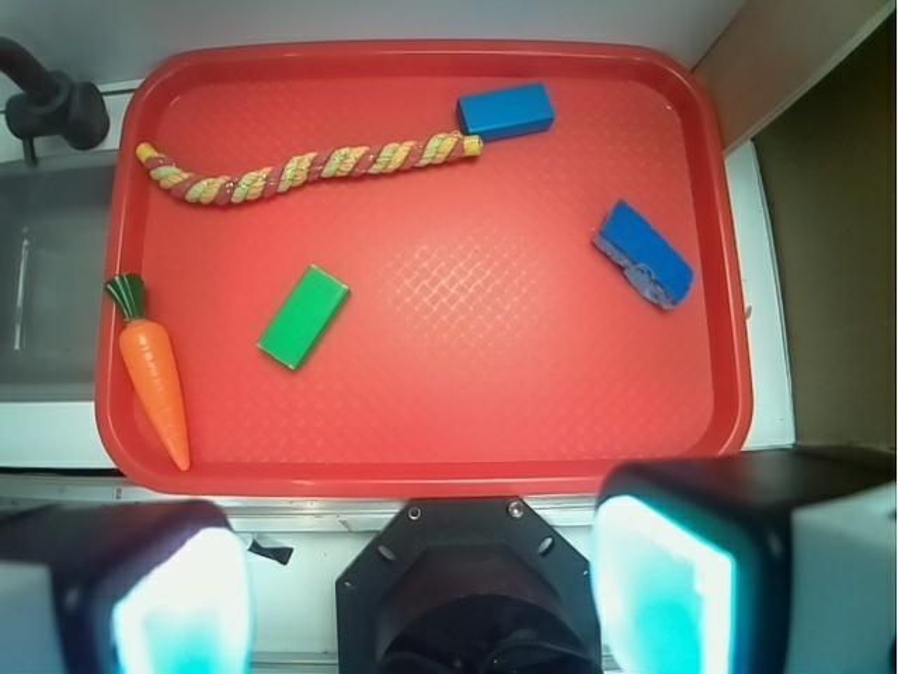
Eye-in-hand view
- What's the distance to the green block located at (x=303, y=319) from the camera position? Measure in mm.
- Somewhere near 285 mm.
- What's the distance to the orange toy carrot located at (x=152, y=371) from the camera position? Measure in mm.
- Somewhere near 272 mm.
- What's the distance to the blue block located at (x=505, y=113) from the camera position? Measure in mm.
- Somewhere near 307 mm.
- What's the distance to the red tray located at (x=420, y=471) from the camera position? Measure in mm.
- Somewhere near 281 mm.
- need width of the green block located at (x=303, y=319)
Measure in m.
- I'd estimate 0.030 m.
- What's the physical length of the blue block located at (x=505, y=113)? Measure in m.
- It measures roughly 0.064 m.
